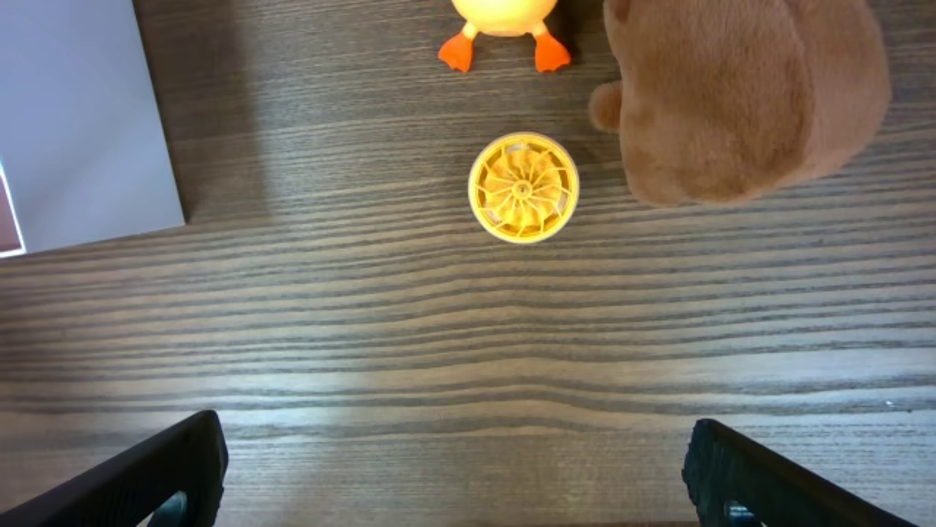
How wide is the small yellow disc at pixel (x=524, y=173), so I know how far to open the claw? It's about 0.050 m across.
